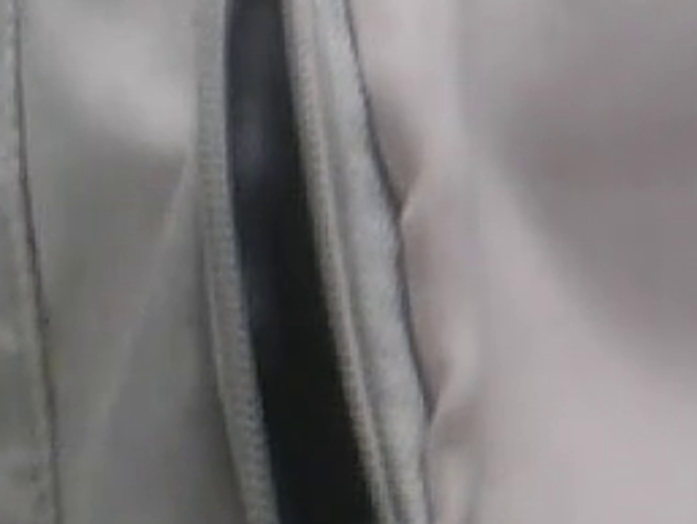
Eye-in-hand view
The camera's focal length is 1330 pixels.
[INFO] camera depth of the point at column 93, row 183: 16.2 cm
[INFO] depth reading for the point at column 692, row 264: 18.4 cm
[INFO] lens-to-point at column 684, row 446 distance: 17.5 cm
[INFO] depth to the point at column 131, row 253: 15.9 cm
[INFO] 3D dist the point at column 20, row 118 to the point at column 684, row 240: 9.0 cm
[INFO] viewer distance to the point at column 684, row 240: 18.4 cm
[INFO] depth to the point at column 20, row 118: 16.9 cm
